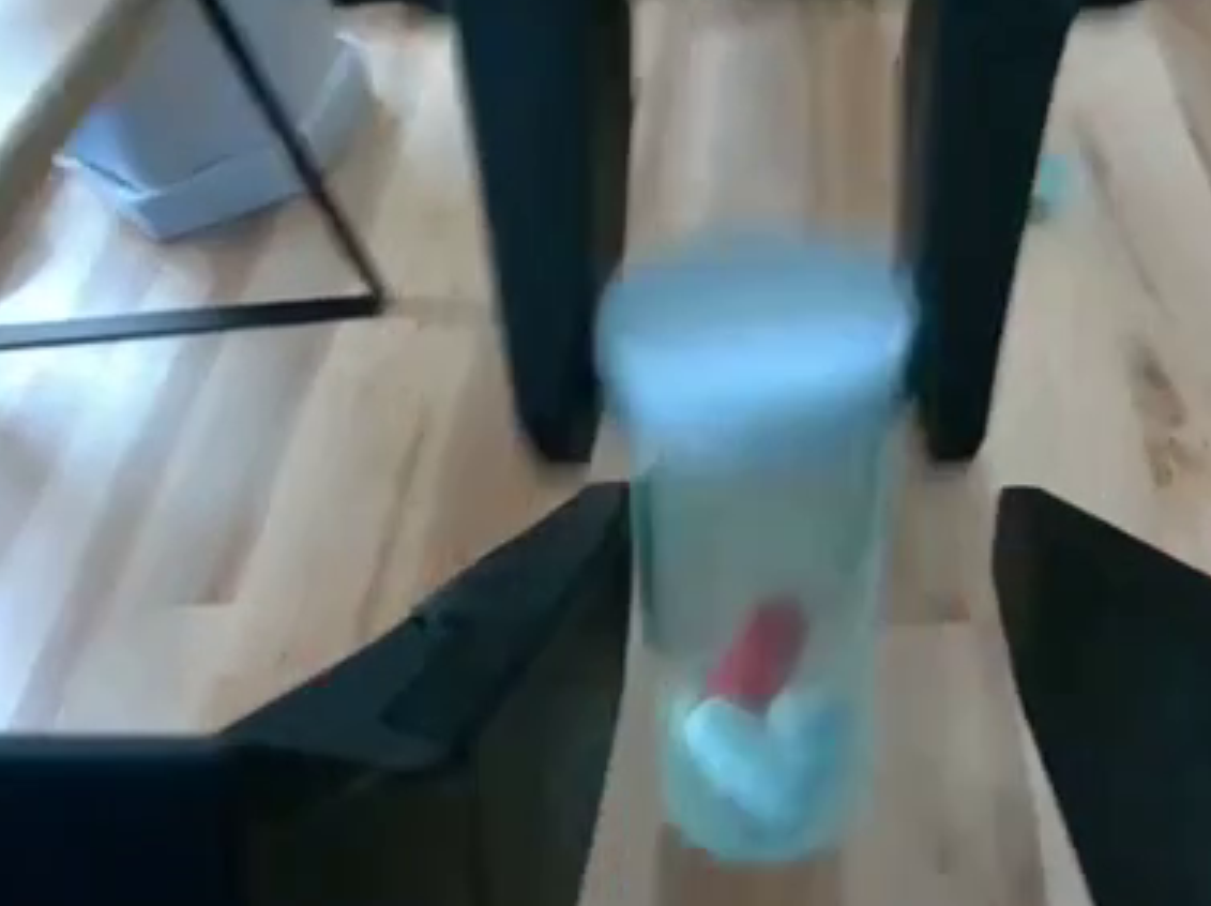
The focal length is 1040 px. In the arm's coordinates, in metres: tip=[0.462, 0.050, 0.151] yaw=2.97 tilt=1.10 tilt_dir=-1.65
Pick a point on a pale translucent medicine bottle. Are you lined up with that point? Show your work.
Pale translucent medicine bottle: at (750, 637)
Going straight down, the gripper lands at: (835, 536)
Gap right in the image ≈ -0.009 m
Gap up in the image ≈ -0.012 m
Image right, in the arm's axes = (cos(yaw), sin(yaw)) = (cos(2.97), sin(2.97)) = (-0.985, 0.171)
Image up, in the arm's axes = (-sin(yaw), cos(yaw)) = (-0.171, -0.985)
Move = gap right * image right + gap up * image up = -0.009 * (-0.985, 0.171) + (-0.012) * (-0.171, -0.985) = (0.011, 0.010) m
New position = tip + move = (0.462, 0.050) + (0.011, 0.010) = (0.473, 0.060) m
Distance to move = sqrt(0.011^2 + 0.010^2) = 0.015 m
Lined up (within 0.02 m)? 0.015 < 0.02, so yes
